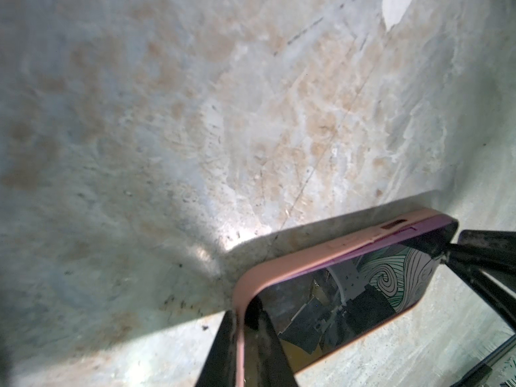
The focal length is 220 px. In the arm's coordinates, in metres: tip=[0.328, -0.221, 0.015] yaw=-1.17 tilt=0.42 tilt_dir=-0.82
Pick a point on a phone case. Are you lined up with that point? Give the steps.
Phone case: at (275, 269)
Going straight down, the gripper lands at: (242, 322)
Gap right in the image ≈ 0.016 m
Gap up in the image ≈ 0.019 m
Image right, in the arm's axes = (cos(yaw), sin(yaw)) = (cos(-1.17), sin(-1.17)) = (0.390, -0.921)
Image up, in the arm's axes = (-sin(yaw), cos(yaw)) = (0.921, 0.390)
Move = gap right · image right + gap up · image up = 0.016 · (0.390, -0.921) + 0.019 · (0.921, 0.390) = (0.024, -0.007) m
Goal = tip + move = (0.328, -0.221) + (0.024, -0.007) = (0.352, -0.228) m
Length of the move = √(0.024² + (-0.007)²) = 0.025 m
Lined up (within 0.02 m)? 0.025 ≥ 0.02, so no
